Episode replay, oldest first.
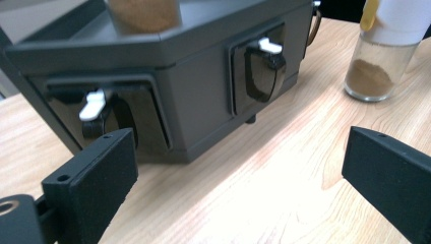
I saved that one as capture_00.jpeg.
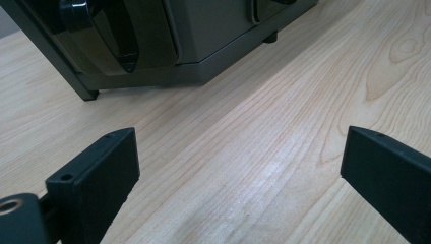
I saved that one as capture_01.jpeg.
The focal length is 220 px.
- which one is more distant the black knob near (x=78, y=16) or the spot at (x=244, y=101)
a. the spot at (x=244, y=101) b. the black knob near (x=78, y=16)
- a
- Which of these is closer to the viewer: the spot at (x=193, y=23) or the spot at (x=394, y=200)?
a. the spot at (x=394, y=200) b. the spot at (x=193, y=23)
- a
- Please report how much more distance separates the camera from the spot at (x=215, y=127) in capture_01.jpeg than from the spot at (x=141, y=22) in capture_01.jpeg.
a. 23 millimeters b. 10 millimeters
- a
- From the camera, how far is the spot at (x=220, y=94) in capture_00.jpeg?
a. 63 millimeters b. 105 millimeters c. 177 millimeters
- c
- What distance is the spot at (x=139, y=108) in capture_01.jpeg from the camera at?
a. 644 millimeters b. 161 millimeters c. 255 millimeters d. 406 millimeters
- b
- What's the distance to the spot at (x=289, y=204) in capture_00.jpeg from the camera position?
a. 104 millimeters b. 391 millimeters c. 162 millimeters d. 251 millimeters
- c
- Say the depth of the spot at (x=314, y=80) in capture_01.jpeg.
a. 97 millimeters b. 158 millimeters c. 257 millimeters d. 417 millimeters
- b
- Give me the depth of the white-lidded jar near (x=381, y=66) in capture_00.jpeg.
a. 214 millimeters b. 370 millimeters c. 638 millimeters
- a
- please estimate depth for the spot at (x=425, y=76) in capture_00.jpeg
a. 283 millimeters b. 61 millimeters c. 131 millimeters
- a
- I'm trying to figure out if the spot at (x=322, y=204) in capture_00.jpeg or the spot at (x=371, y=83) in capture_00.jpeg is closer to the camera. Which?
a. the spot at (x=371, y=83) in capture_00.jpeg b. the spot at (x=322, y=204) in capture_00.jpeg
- b
